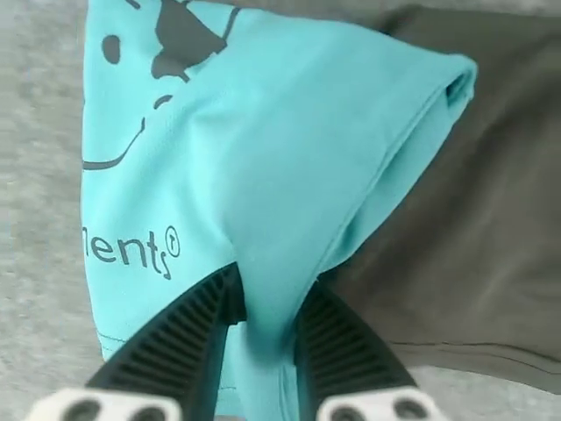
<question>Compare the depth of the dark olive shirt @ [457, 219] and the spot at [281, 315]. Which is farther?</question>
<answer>the dark olive shirt @ [457, 219]</answer>
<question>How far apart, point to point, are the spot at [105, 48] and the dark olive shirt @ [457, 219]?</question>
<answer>174 mm</answer>
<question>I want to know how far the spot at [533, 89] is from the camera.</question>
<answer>179 mm</answer>
